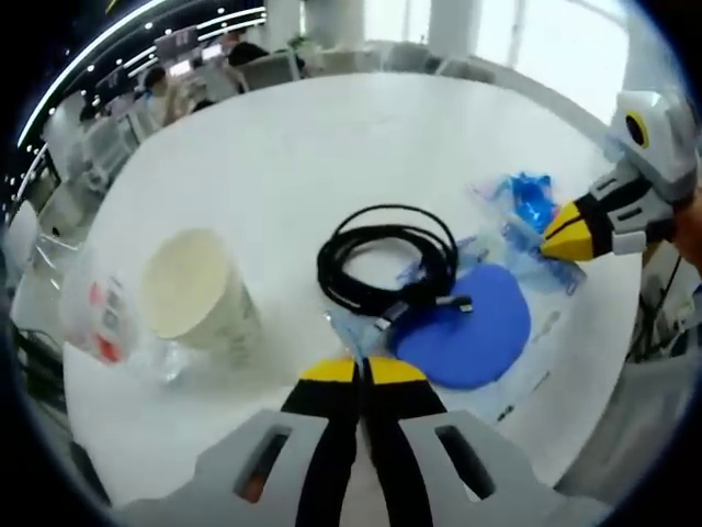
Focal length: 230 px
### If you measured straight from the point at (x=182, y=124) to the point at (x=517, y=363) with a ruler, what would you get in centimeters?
100.0 cm

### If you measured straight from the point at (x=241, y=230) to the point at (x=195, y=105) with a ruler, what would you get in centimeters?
202.8 cm

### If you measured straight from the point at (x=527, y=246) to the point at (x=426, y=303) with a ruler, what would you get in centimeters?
11.7 cm

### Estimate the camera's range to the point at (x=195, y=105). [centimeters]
125.0 cm

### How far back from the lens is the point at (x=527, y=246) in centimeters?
16.8 cm

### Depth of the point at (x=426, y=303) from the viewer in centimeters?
14.1 cm

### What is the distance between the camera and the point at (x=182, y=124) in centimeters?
53.5 cm

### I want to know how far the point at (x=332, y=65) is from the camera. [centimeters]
223.6 cm

